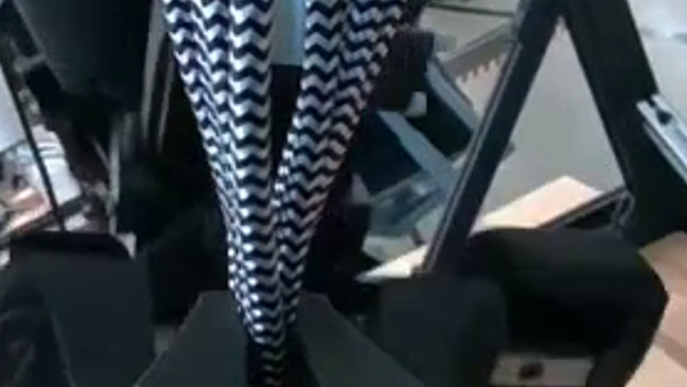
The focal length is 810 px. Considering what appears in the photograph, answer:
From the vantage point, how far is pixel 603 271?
0.193 meters

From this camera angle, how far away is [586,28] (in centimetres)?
63.4

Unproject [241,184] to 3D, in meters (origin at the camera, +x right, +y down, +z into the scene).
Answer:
(-0.011, -0.001, 0.089)

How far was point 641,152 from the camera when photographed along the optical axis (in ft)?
2.190

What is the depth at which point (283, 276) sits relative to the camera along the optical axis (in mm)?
93

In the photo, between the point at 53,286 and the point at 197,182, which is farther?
the point at 197,182

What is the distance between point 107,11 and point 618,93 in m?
0.518

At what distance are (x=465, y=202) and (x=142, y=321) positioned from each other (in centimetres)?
52.6

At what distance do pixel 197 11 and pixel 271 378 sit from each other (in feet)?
0.137

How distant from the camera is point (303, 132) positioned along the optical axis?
0.091 metres

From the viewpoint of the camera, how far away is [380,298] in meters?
0.174

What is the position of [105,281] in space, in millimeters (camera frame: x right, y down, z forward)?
(-47, 17, 154)

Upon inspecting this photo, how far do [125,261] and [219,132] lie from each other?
81 mm

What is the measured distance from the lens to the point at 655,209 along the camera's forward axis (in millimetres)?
683

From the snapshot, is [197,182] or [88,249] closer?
[88,249]

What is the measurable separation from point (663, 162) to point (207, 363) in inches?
25.17

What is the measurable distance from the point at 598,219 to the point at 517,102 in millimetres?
143

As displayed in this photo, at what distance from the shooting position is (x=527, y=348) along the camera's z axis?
194mm

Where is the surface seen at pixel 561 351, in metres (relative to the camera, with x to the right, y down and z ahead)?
(0.049, 0.036, 0.197)

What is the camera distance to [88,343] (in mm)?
146
